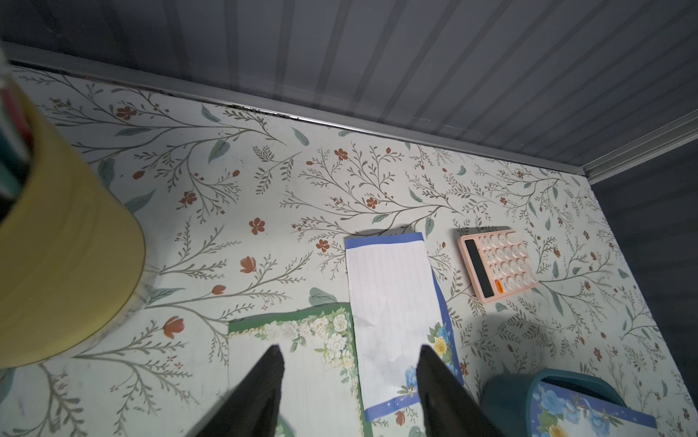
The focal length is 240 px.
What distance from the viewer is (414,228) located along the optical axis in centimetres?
33.6

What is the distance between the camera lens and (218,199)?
25.6cm

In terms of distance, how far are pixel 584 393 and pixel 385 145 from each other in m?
0.379

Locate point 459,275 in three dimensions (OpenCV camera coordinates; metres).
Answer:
(0.152, 0.073, 0.336)

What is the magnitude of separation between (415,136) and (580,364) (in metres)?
0.401

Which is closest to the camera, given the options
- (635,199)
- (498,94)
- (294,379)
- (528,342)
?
(294,379)

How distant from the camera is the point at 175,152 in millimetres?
257

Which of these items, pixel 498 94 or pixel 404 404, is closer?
pixel 404 404

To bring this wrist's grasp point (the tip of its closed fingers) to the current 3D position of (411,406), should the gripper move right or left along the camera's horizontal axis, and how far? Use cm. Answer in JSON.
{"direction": "right", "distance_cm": 6.5}

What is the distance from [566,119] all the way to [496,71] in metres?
0.224

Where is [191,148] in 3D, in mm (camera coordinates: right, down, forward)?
(-170, -70, 265)

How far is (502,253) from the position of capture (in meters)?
0.359

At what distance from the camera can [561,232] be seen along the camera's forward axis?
453 millimetres

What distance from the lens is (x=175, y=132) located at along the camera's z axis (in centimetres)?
26.4

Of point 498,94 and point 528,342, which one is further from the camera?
point 498,94

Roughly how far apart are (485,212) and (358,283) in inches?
10.05

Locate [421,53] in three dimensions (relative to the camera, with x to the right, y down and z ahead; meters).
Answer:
(0.093, -0.197, 0.313)

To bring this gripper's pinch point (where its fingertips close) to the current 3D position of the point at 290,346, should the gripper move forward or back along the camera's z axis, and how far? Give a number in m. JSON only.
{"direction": "forward", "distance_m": 0.136}

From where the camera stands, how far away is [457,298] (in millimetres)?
322

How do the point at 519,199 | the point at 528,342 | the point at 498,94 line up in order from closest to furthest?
the point at 528,342, the point at 498,94, the point at 519,199

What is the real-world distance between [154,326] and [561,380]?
1.434ft

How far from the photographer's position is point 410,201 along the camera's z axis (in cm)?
34.9

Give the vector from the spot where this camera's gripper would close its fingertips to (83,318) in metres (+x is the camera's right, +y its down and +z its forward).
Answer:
(-0.149, 0.002, 0.042)

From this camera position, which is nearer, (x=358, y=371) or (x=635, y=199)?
(x=358, y=371)

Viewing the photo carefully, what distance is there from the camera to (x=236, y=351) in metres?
0.215

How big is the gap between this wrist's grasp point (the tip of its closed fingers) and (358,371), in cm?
17.6

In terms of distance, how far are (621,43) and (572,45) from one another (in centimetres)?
6.9
